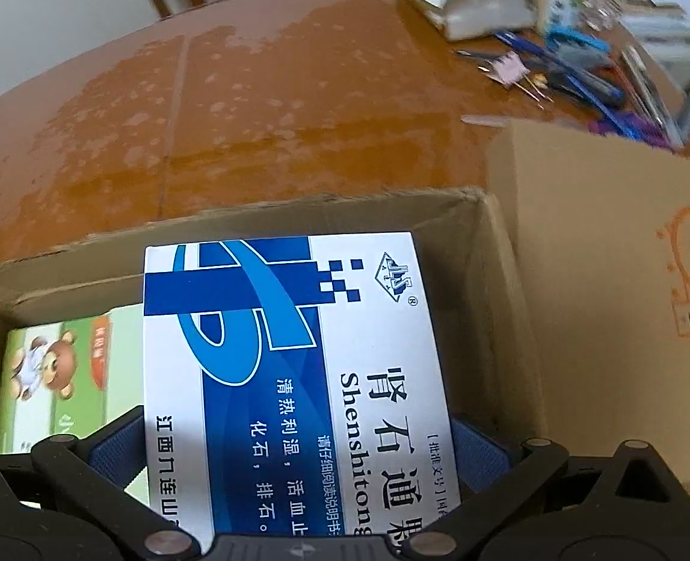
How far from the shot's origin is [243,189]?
0.31 meters

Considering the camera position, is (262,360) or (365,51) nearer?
(262,360)

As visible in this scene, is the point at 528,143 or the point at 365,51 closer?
the point at 528,143

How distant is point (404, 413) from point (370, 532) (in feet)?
0.12

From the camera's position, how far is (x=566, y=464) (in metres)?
0.08

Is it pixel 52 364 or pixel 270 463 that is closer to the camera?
pixel 270 463

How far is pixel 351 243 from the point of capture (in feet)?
0.48

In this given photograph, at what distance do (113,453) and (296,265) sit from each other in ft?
0.25

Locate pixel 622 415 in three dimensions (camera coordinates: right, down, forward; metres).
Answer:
(0.136, 0.062, 0.179)

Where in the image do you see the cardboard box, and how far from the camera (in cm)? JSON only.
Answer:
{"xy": [511, 282], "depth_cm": 14.1}

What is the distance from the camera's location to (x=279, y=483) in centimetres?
10.9

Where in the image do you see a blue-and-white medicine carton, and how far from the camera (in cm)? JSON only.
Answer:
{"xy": [293, 366], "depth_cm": 12.5}

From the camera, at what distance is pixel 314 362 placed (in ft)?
0.41

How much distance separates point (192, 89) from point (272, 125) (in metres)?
0.11

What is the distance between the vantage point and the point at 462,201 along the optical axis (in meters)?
0.16

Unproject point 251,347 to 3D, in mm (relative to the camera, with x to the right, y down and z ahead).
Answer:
(-27, 19, 125)

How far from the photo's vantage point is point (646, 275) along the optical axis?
210mm

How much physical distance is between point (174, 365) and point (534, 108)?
12.68 inches

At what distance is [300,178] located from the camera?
307 millimetres
